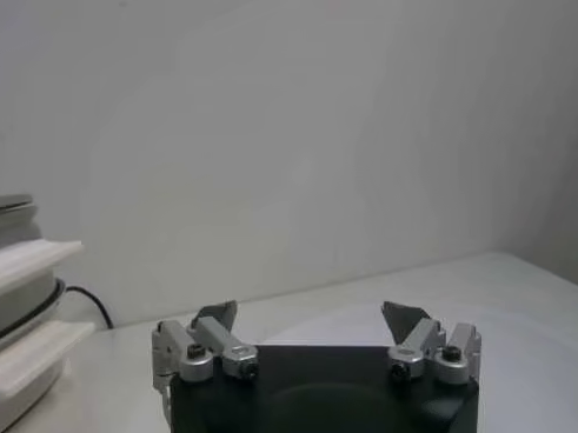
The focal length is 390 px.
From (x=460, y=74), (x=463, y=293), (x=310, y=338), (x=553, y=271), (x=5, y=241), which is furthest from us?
(x=553, y=271)

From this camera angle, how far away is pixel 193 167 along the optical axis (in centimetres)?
57.4

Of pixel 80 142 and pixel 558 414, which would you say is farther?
pixel 80 142

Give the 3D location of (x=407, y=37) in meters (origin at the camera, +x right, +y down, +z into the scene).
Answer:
(0.167, -0.251, 0.536)

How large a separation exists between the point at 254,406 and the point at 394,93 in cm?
51.5

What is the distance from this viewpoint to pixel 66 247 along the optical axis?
0.872 feet

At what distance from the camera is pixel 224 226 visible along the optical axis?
58.7cm

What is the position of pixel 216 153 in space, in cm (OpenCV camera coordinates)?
(-10.7, -9.3, 57.0)

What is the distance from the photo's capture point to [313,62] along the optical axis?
0.540 metres

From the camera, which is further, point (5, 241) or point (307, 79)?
point (307, 79)

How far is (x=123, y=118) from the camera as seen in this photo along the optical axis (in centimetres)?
56.4

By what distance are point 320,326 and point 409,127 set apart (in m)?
0.314

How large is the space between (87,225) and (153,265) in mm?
116

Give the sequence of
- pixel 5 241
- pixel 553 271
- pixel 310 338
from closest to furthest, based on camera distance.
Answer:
pixel 5 241 < pixel 310 338 < pixel 553 271

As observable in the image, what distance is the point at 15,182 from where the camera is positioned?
22.95 inches

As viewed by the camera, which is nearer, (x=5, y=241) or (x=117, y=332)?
(x=5, y=241)

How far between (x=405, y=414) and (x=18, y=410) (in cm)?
25.8

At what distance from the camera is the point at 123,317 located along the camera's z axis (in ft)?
2.000

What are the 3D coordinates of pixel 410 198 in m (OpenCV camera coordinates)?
(0.185, -0.028, 0.587)

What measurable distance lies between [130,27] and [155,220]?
273 mm

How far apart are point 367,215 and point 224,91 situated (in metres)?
0.280

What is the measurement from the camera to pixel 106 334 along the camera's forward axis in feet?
1.965

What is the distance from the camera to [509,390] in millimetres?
315
